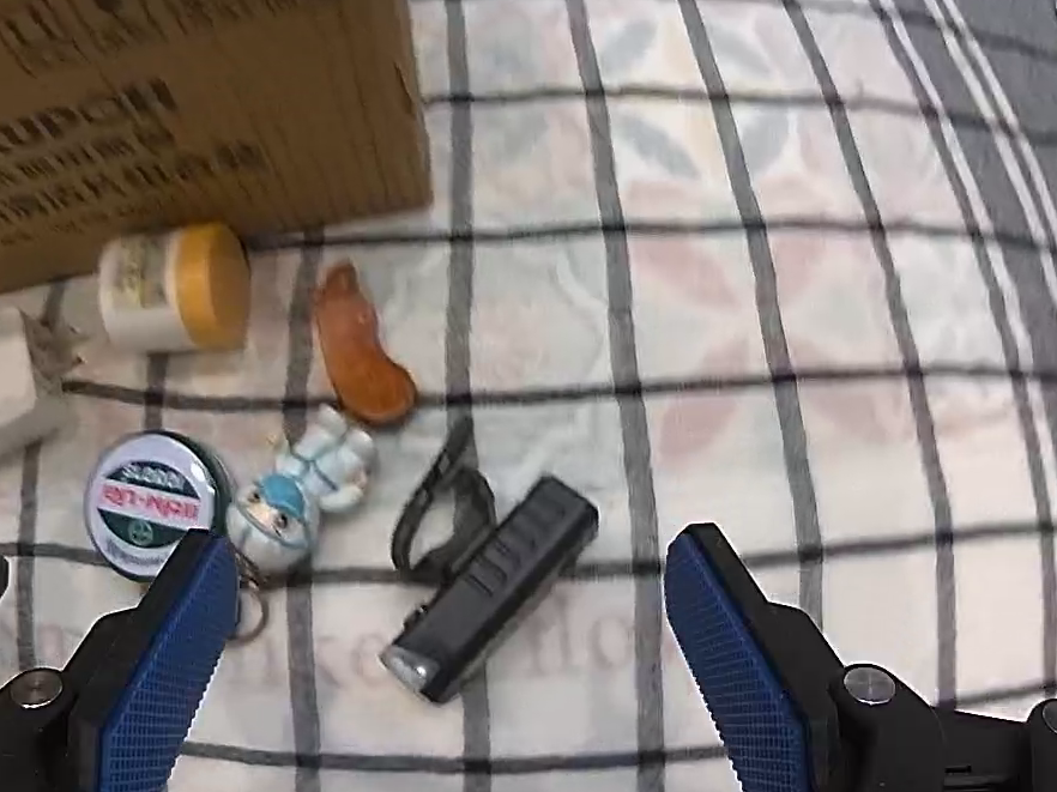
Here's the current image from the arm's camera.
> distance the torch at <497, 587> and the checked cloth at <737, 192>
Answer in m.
approx. 0.17 m
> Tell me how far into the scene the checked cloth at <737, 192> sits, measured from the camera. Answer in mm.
approx. 254 mm
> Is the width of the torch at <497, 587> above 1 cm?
yes
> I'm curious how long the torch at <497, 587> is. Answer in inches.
approx. 3 in
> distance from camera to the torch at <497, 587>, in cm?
approx. 19 cm
